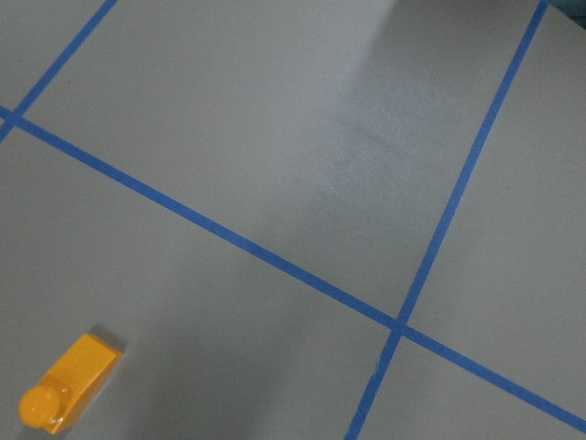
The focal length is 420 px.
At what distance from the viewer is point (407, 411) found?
35.6 centimetres

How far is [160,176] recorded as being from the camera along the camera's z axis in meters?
0.39

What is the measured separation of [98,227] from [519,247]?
1.275 ft

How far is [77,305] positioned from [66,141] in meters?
0.15

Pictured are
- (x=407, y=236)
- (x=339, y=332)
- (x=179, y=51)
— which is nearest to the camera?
(x=339, y=332)

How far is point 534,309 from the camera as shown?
0.39 m

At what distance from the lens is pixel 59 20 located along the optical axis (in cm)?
41.9

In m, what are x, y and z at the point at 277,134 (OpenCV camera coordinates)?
(-0.016, -0.082, 0.410)

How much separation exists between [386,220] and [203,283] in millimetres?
177

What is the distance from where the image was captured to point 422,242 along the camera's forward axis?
39.5 cm

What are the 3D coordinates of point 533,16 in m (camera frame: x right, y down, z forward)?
(0.270, -0.229, 0.476)

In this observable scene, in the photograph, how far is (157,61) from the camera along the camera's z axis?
16.45 inches

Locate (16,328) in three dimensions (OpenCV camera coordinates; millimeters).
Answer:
(-227, 90, 345)

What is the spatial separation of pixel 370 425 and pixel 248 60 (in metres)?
0.36

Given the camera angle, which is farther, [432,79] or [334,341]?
[432,79]

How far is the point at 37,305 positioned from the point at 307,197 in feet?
0.81

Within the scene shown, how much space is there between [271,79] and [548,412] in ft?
1.30

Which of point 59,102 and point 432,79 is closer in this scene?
point 59,102

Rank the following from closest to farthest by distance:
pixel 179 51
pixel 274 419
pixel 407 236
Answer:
pixel 274 419 < pixel 407 236 < pixel 179 51

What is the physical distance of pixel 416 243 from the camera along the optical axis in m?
0.40

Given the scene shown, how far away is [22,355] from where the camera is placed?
34.0cm

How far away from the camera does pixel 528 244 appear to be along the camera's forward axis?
405mm

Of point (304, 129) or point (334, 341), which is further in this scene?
point (304, 129)
